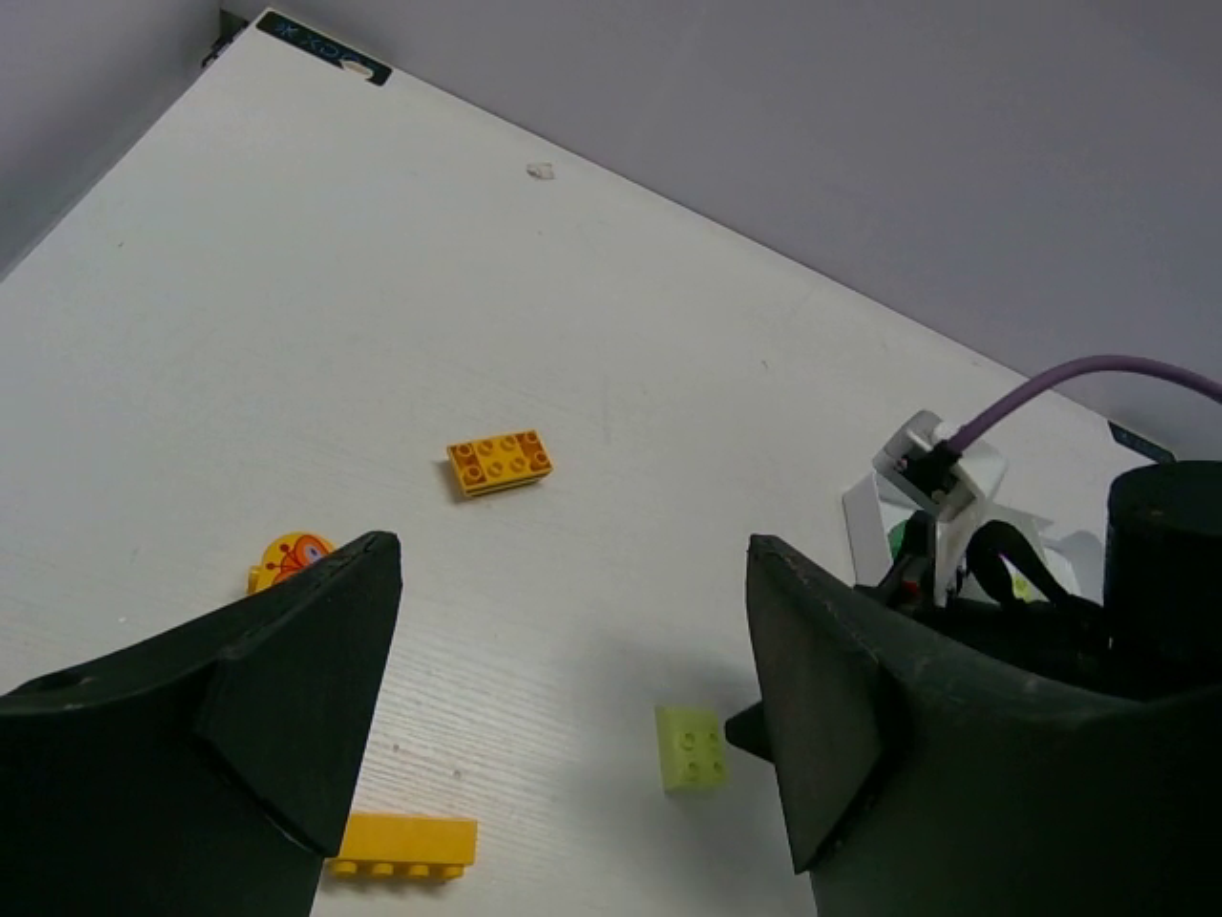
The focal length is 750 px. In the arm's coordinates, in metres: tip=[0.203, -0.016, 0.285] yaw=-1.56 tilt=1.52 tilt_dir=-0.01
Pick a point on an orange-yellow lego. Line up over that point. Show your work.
Orange-yellow lego: at (384, 845)
Spot straight below the gripper: (337, 815)
Gap right in the picture ≈ 0.019 m
Gap up in the picture ≈ -0.016 m
Picture right, in the arm's axes = (cos(yaw), sin(yaw)) = (cos(-1.56), sin(-1.56)) = (0.011, -1.000)
Picture up, in the arm's axes = (-sin(yaw), cos(yaw)) = (1.000, 0.011)
Move = gap right × picture right + gap up × picture up = 0.019 × (0.011, -1.000) + (-0.016) × (1.000, 0.011) = (-0.016, -0.019) m
Goal = tip + move = (0.203, -0.016) + (-0.016, -0.019) = (0.187, -0.035) m
Length of the move = √((-0.016)² + (-0.019)²) = 0.025 m
Lined up before the move (within 0.02 m)? 0.025 ≥ 0.02, so no
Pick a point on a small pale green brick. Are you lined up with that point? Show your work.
Small pale green brick: at (690, 734)
Spot straight below the gripper: (337, 815)
Gap right in the picture ≈ 0.184 m
Gap up in the picture ≈ 0.056 m
Picture right, in the arm's axes = (cos(yaw), sin(yaw)) = (cos(-1.56), sin(-1.56)) = (0.011, -1.000)
Picture up, in the arm's axes = (-sin(yaw), cos(yaw)) = (1.000, 0.011)
Move = gap right × picture right + gap up × picture up = 0.184 × (0.011, -1.000) + 0.056 × (1.000, 0.011) = (0.058, -0.183) m
Goal = tip + move = (0.203, -0.016) + (0.058, -0.183) = (0.261, -0.199) m
Length of the move = √(0.058² + (-0.183)²) = 0.192 m
Lined up (within 0.02 m)? 0.192 ≥ 0.02, so no
